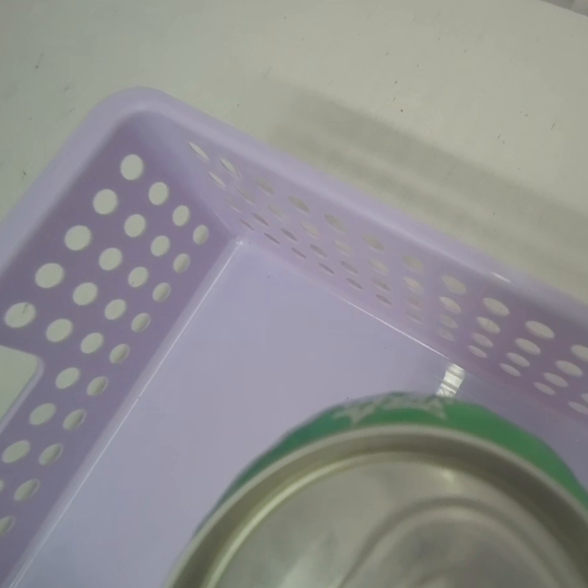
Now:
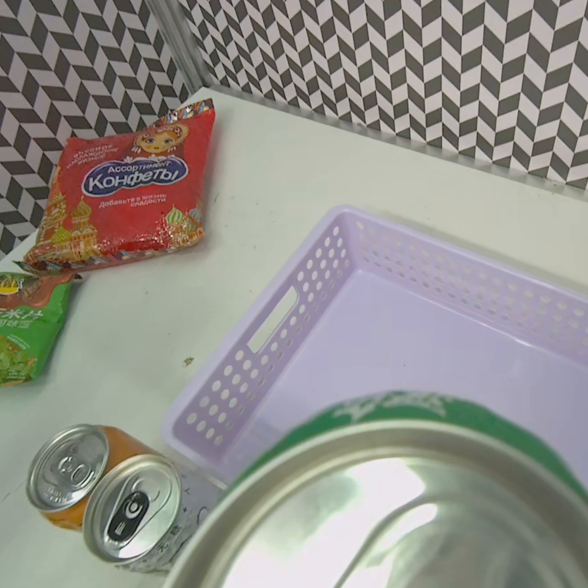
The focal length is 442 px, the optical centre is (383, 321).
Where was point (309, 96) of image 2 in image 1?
out of view
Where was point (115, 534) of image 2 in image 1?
out of view
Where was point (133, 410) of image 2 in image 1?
out of view
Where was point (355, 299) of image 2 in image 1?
[233, 311]
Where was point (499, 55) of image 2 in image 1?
out of view
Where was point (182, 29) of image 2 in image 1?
out of view
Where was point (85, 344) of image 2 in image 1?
out of view
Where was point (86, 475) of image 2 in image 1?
out of view
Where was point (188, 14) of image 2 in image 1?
out of view
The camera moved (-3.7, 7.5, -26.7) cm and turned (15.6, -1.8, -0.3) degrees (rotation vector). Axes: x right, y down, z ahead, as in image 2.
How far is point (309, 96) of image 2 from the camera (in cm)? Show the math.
Same point in image 1: out of view, so can't triangulate
Estimated depth ~ 64.1 cm
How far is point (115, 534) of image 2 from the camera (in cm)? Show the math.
Same point in image 1: out of view, so can't triangulate
Estimated depth ~ 23.6 cm
